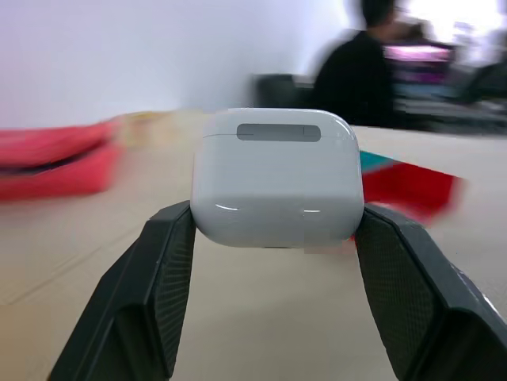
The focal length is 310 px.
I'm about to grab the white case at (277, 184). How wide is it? ~48 mm
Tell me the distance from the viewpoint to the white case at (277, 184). ~88 mm
